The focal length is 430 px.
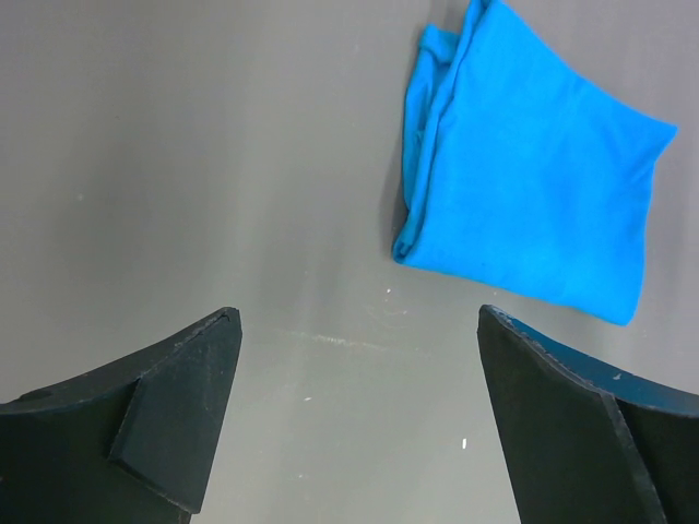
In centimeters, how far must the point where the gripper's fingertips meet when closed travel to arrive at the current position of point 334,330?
14.4

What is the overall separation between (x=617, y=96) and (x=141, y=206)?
43.5 centimetres

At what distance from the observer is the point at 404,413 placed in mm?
314

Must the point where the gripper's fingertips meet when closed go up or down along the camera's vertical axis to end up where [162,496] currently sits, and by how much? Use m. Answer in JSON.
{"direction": "down", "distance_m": 0.032}

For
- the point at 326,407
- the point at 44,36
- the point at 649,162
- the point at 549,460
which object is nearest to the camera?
the point at 549,460

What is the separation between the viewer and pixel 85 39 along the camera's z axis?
8.94 inches

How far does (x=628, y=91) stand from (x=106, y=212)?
47.0cm

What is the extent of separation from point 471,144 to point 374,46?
0.099 meters

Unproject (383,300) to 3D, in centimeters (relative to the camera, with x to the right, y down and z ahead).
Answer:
(2.1, 2.7, 30.6)

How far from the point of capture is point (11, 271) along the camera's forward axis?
0.705ft

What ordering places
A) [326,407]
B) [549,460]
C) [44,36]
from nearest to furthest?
[549,460] < [44,36] < [326,407]

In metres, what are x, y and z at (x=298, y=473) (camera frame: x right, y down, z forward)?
(-0.037, 0.139, 0.281)

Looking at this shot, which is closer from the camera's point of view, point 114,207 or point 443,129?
point 114,207

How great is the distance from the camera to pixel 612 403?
7.0cm

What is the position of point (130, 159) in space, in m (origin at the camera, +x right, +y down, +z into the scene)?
(-0.126, -0.058, 0.237)

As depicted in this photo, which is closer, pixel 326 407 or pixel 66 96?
pixel 66 96

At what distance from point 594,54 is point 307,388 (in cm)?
39.7

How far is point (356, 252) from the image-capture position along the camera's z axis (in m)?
0.296

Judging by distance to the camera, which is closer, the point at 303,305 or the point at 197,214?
the point at 197,214

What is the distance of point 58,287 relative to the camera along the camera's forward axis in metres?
0.223

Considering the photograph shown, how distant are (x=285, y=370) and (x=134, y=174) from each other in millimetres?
148

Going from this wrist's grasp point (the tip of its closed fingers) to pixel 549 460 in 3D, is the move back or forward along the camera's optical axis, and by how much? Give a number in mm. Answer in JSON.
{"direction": "back", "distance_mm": 57}

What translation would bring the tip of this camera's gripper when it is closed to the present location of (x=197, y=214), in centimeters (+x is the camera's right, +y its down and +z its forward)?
(-9.5, -4.8, 10.3)

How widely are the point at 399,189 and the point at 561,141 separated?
0.498 ft

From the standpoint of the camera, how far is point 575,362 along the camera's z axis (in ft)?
0.305

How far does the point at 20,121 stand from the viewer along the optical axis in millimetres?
216

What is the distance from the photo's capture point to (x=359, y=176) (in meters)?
0.296
